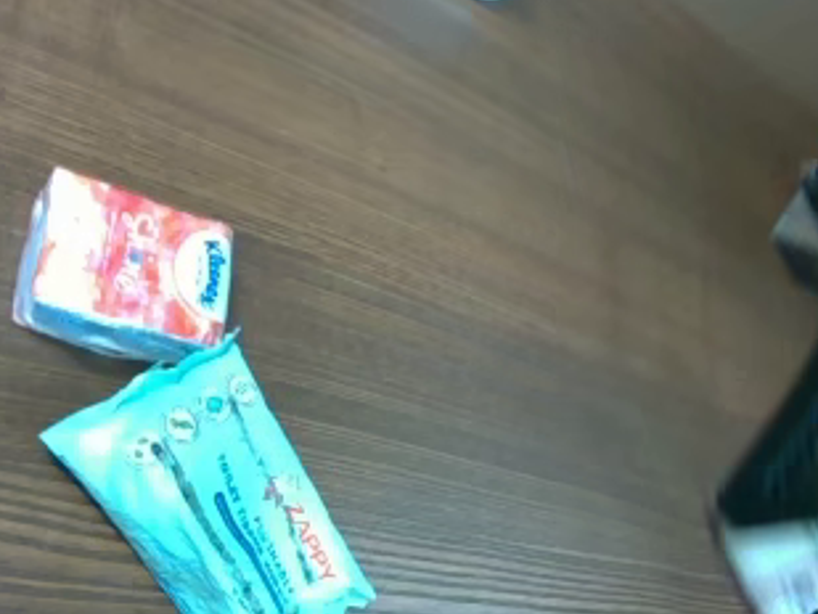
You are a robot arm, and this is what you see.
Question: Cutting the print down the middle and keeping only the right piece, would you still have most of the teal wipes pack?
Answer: no

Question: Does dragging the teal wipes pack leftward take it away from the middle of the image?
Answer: yes

